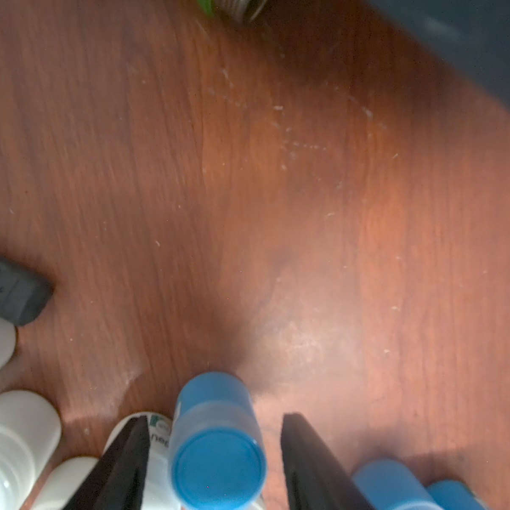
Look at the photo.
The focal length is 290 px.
Across and up/down, how far is the blue paint can at (216, 455) from where the TCP is pointing? Give it in centimetres.
0.0 centimeters to the left; 0.5 centimeters down
